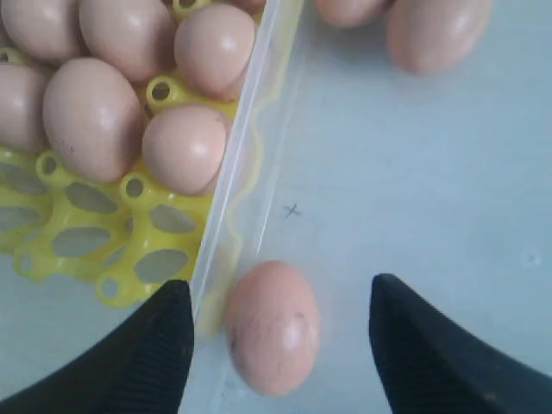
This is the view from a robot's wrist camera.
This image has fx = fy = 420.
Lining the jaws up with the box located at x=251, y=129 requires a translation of 0.011 m to the left and 0.032 m up.
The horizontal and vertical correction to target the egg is 0.001 m to the left and 0.042 m down.
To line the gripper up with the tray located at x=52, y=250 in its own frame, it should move 0.110 m to the left and 0.028 m down.
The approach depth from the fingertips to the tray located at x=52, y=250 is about 0.088 m.
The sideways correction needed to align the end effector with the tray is 0.110 m to the left.
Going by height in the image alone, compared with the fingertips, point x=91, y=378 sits lower.
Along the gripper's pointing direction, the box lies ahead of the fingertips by 0.090 m.
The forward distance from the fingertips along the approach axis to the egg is 0.045 m.
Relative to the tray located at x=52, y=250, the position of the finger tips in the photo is lower.
